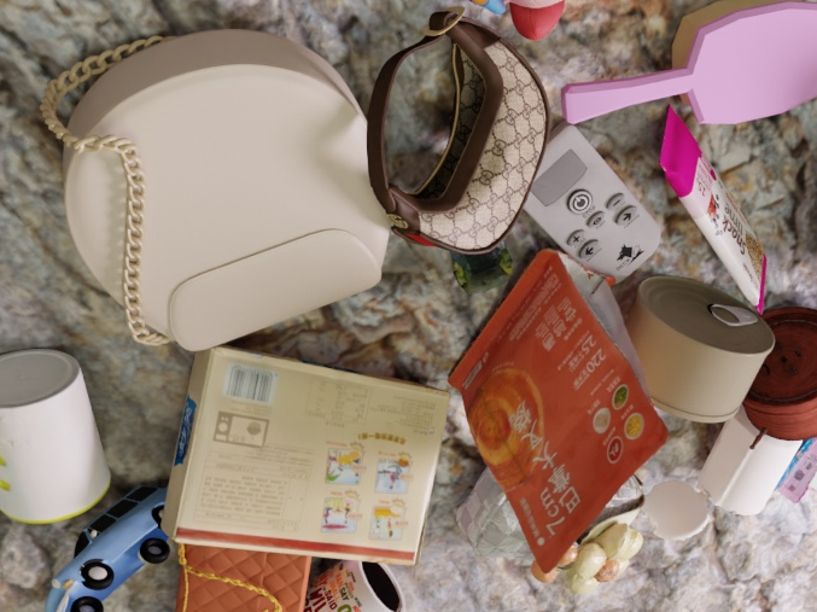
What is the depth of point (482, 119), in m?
0.75
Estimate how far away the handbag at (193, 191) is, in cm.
76.7
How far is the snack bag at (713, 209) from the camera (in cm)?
94.5
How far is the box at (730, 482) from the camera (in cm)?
110.6
